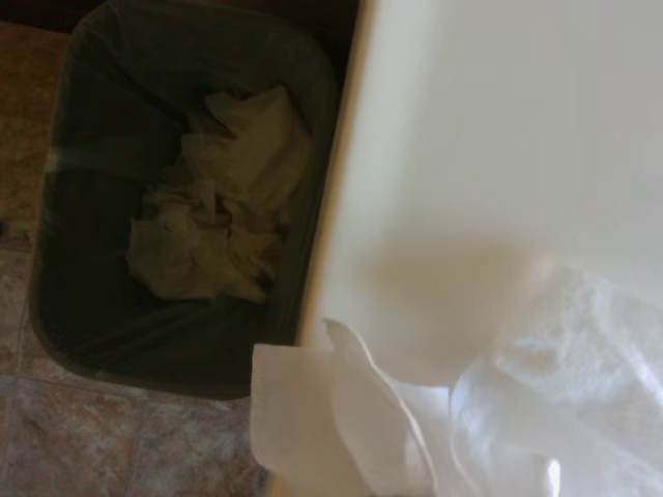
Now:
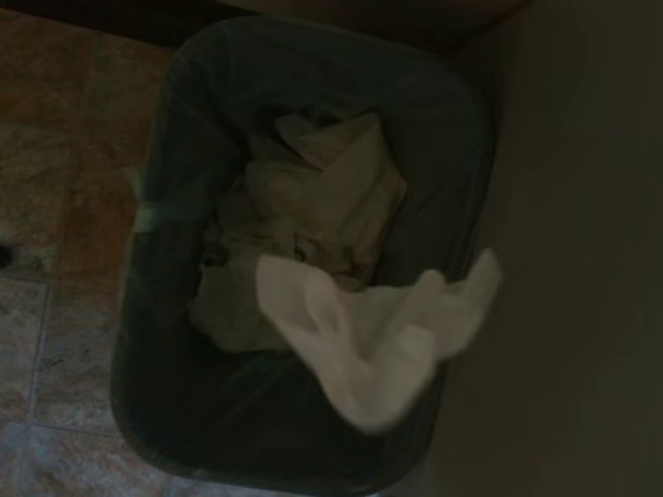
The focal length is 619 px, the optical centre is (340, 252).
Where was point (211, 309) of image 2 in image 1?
[144, 258]
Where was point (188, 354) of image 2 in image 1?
[120, 294]
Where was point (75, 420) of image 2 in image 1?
[56, 374]
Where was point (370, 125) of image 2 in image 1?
[278, 97]
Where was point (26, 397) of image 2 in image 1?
[14, 352]
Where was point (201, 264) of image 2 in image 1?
[131, 217]
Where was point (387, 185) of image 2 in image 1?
[299, 151]
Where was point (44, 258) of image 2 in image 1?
[29, 231]
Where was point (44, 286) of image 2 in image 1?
[29, 255]
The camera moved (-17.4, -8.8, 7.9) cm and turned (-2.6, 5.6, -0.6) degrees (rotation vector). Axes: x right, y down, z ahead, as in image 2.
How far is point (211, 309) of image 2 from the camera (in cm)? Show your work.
In image 1: (144, 258)
Lens distortion: small
With the camera's turn undone = (144, 258) rotated by (2.6, -5.6, 0.6) degrees = (75, 227)
Shift in x = 75 - 211 = -136 px
Pixels from centre = 75 - 340 = -265 px
Depth = (focal length * move right - pixels from centre * move ahead) / shift = (619 * (-17.4) - (-265) * 7.9) / (-136) = (-10770.6 - (-2093.5)) / (-136) = -8677.1 / (-136) = 63.8 cm
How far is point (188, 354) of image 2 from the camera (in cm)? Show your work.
In image 1: (120, 294)
Lens distortion: small
With the camera's turn undone = (120, 294) rotated by (2.6, -5.6, 0.6) degrees = (49, 264)
Shift in x = 49 - 188 = -139 px
Pixels from centre = 49 - 340 = -291 px
Depth = (focal length * move right - pixels from centre * move ahead) / shift = (619 * (-17.4) - (-291) * 7.9) / (-139) = (-10770.6 - (-2298.9)) / (-139) = -8471.7 / (-139) = 60.9 cm
